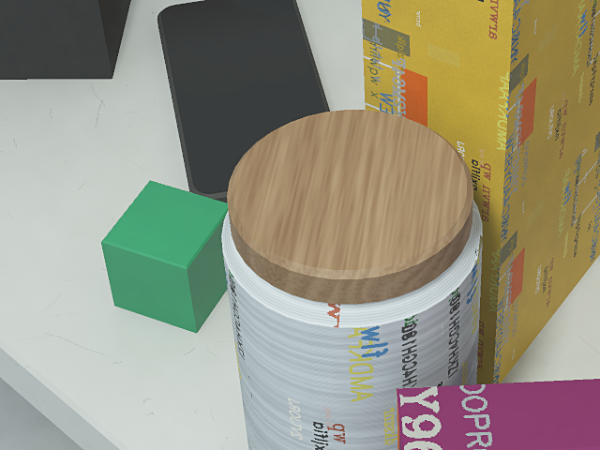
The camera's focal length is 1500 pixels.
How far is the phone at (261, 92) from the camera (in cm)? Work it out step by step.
Real size ≈ 7.1 cm
Endpoints: (173, 109), (320, 81)
Size in pixels = √((320 - 173)² + (109 - 81)²) = 150 px
Distance = focal length · real size / size in pixels = 1500 · 7.1 / 150 = 71.0 cm
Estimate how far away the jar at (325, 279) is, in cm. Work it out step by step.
Real size ≈ 8.2 cm
Endpoints: (227, 279), (480, 279)
Size in pixels = 480 - 227 = 253 px
Distance = focal length · real size / size in pixels = 1500 · 8.2 / 253 = 48.6 cm
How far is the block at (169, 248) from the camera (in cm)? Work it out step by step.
Real size ≈ 5.4 cm
Endpoints: (147, 316), (188, 192)
Size in pixels = √((188 - 147)² + (316 - 192)²) = 131 px
Distance = focal length · real size / size in pixels = 1500 · 5.4 / 131 = 61.8 cm
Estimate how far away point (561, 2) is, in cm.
48.8
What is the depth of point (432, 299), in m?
0.468
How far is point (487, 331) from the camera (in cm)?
56.4
